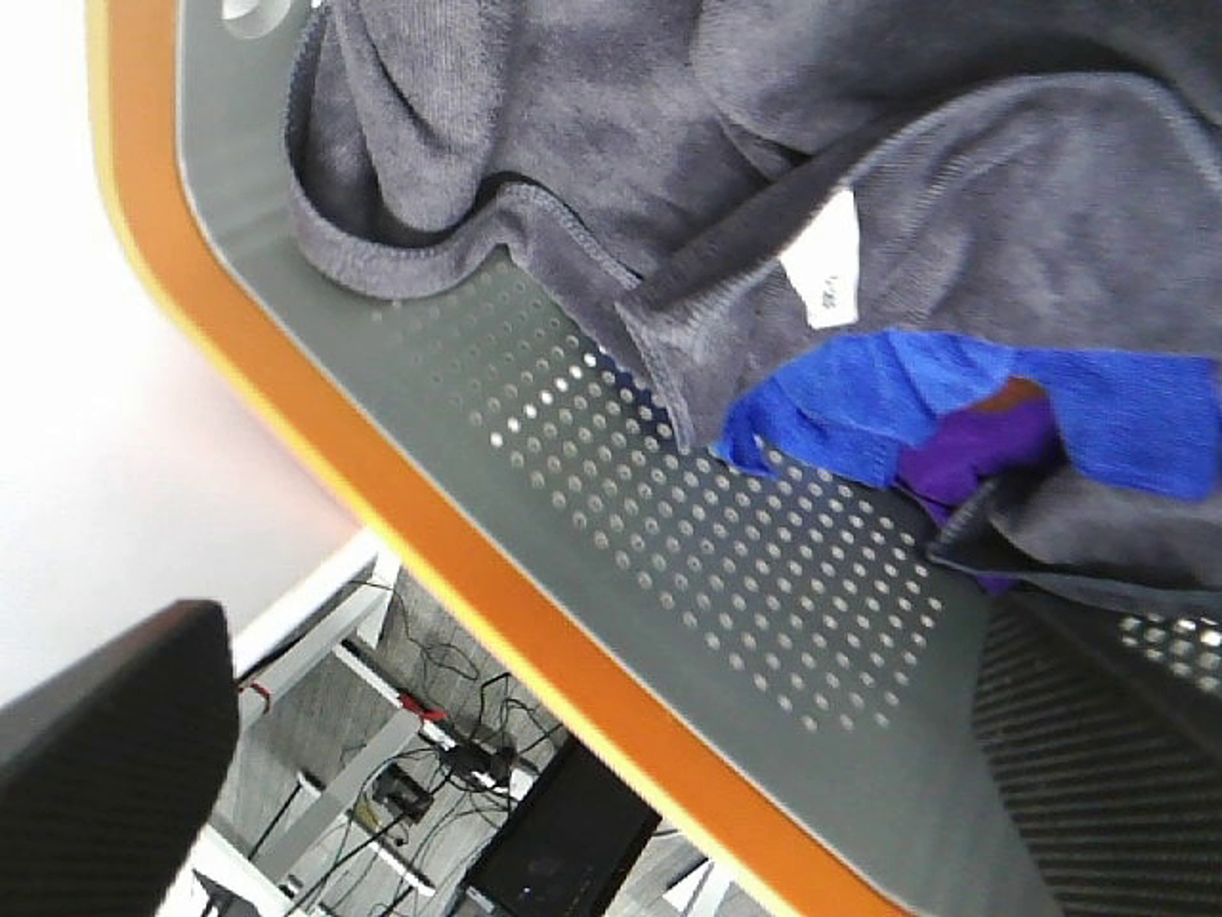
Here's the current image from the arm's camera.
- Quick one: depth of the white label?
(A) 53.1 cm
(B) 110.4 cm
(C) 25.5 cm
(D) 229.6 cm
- (C) 25.5 cm
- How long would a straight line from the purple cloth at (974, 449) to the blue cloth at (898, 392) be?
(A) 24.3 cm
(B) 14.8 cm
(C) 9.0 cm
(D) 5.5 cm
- (D) 5.5 cm
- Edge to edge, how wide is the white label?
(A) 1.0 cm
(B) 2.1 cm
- (B) 2.1 cm
